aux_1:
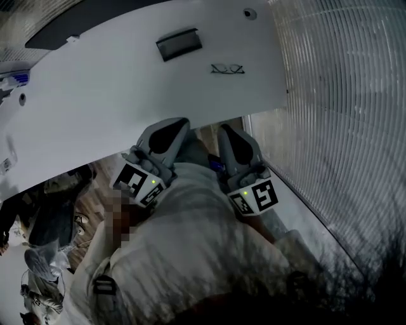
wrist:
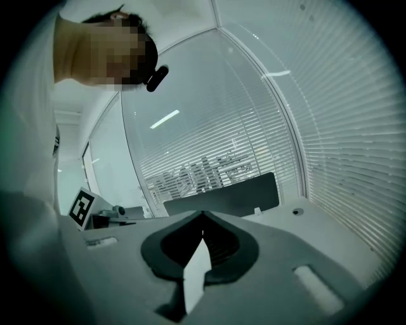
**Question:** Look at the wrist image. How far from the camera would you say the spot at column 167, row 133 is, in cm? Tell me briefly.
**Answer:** Roughly 64.5 cm.

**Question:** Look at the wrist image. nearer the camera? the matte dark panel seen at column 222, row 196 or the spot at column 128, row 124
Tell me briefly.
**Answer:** The matte dark panel seen at column 222, row 196 is closest.

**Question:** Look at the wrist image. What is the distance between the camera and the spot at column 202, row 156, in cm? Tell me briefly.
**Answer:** I'd estimate 60.3 cm.

